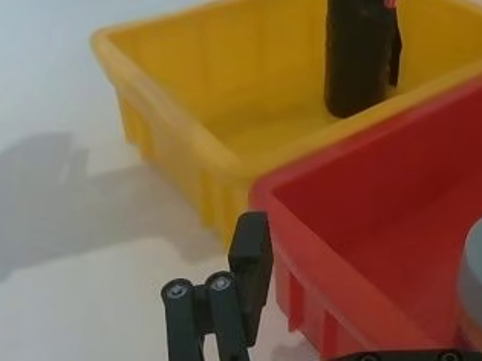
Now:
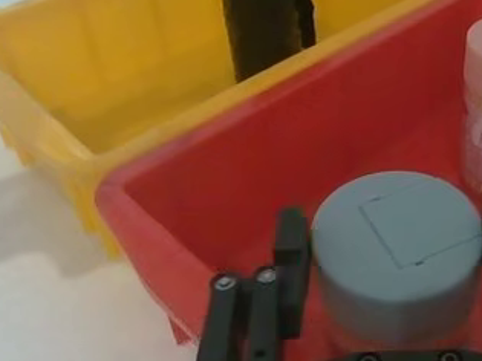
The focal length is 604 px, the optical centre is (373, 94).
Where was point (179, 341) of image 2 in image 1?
[291, 328]
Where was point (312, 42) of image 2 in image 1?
[397, 78]
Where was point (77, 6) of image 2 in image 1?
[199, 24]
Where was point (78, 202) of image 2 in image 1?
[203, 199]
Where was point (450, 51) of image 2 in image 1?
out of view
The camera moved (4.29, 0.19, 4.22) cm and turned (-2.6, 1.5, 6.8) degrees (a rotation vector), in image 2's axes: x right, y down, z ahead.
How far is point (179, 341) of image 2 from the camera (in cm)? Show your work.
In image 1: (291, 328)
Lens distortion: small
With the camera's turn undone = (291, 328) rotated by (2.6, -1.5, -6.8) degrees = (303, 307)
Disparity in x = 303 - 179 = 124 px
Pixels from centre = 303 - 373 = -70 px
Depth = (focal length · move right - pixels from centre · move ahead) / disparity = (604 · 4.29 - (-70) · 4.22) / 124 = (2591.16 - (-295.4)) / 124 = 2886.56 / 124 = 23.3 cm
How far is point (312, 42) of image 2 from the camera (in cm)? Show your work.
In image 1: (397, 78)
Lens distortion: small
With the camera's turn undone = (397, 78) rotated by (2.6, -1.5, -6.8) degrees = (378, 49)
Disparity in x = 378 - 312 = 66 px
Pixels from centre = 378 - 373 = 5 px
Depth = (focal length · move right - pixels from centre · move ahead) / disparity = (604 · 4.29 - 5 · 4.22) / 66 = (2591.16 - 21.1) / 66 = 2570.06 / 66 = 38.9 cm
